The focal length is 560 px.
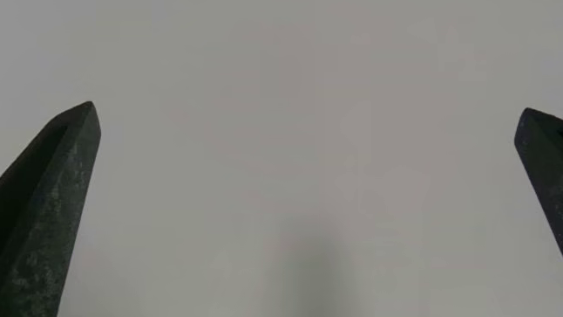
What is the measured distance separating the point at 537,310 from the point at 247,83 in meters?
0.155

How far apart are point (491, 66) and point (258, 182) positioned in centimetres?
12.4

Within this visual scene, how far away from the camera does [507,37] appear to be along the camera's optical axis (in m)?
0.275

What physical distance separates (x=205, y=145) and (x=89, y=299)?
0.080 metres

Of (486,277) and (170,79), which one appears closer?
(486,277)

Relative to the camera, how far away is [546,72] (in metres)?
0.261

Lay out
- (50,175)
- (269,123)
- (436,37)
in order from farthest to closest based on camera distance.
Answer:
(436,37) > (269,123) > (50,175)

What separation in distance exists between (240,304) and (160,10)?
175 mm

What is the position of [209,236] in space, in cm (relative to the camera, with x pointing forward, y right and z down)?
(22.4, -2.9, 3.1)

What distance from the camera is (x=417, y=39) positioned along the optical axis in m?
0.279

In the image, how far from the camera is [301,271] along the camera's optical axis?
0.700ft

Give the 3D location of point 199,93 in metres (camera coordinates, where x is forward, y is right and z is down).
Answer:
(0.268, -0.040, -0.031)

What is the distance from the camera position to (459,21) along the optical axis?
0.284 m

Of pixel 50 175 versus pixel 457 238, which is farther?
pixel 457 238

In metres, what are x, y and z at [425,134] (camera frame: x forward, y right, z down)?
(0.245, 0.062, -0.011)

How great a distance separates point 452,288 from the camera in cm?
20.6

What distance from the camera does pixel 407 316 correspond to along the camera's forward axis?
0.659ft

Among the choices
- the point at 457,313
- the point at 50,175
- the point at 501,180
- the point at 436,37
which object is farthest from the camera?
the point at 436,37

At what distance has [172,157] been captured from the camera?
0.812 feet

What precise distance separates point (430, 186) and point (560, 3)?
0.438 ft

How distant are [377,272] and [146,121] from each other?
125 millimetres

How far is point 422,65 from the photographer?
26.9 centimetres
